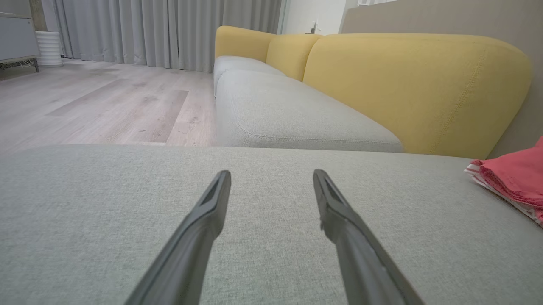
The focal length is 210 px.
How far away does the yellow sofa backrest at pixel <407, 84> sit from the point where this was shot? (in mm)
about 698 mm
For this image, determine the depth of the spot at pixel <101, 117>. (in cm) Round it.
about 120 cm
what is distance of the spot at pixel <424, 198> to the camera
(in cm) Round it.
about 27 cm
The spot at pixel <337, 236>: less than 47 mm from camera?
no
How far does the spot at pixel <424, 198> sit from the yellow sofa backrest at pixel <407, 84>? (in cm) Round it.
about 60 cm
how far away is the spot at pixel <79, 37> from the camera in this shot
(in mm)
about 2554 mm
